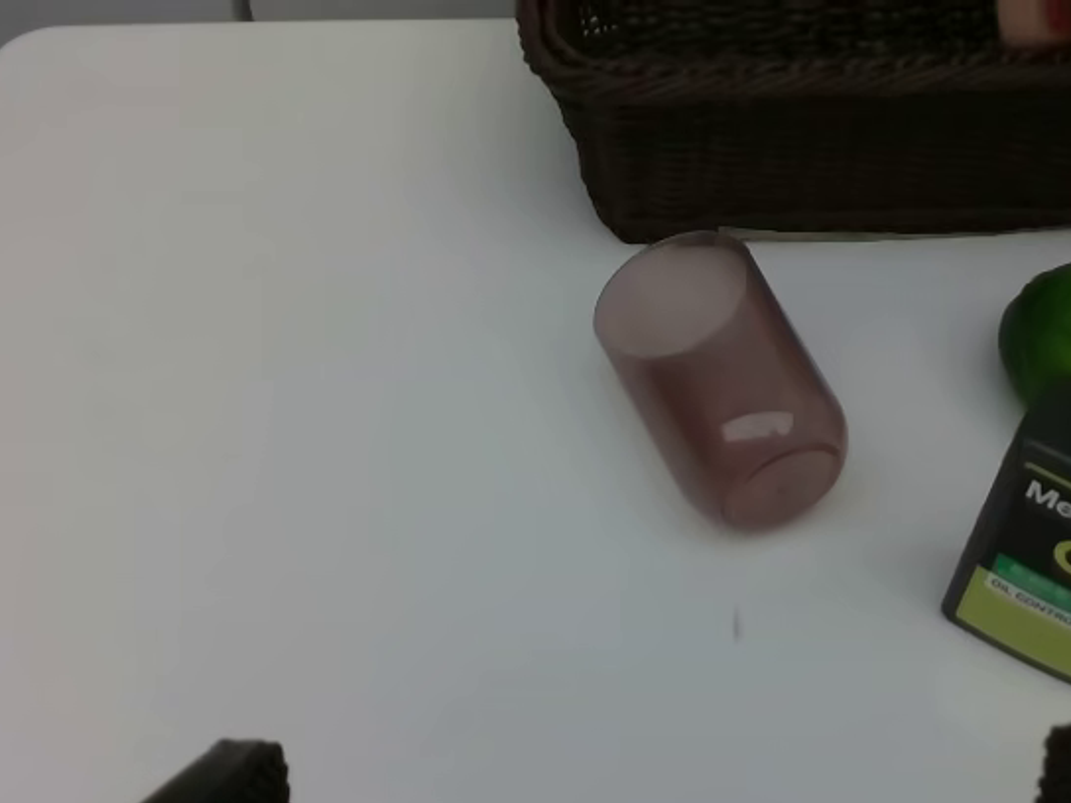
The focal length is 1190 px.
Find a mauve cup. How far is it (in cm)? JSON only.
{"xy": [735, 404], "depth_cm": 40.4}
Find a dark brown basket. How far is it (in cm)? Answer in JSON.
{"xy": [788, 117], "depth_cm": 46.6}
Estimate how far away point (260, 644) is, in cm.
41.3
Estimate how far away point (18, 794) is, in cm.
38.0
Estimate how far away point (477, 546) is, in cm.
43.8
